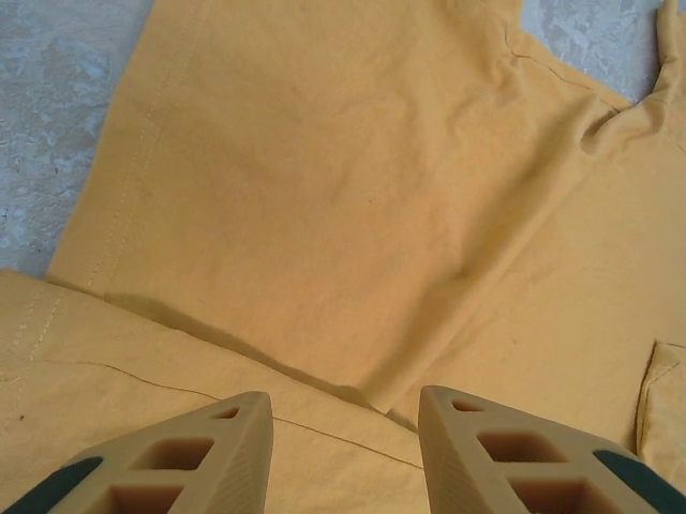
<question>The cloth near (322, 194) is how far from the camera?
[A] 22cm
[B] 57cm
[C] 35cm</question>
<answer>A</answer>
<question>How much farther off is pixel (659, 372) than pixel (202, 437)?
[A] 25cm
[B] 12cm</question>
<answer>A</answer>
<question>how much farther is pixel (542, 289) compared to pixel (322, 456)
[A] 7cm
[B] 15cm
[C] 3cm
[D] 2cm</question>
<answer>A</answer>
